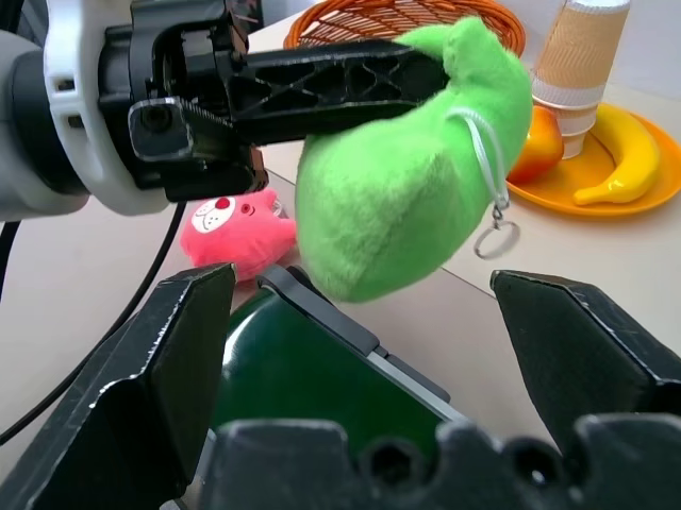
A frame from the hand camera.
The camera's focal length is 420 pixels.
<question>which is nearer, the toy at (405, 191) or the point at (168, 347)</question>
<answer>point at (168, 347)</answer>
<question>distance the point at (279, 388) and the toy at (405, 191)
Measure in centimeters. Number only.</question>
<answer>16.3</answer>
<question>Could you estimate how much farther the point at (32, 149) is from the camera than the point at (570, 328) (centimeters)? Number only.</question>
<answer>4.8</answer>
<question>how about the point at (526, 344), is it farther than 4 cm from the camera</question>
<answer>Yes.</answer>
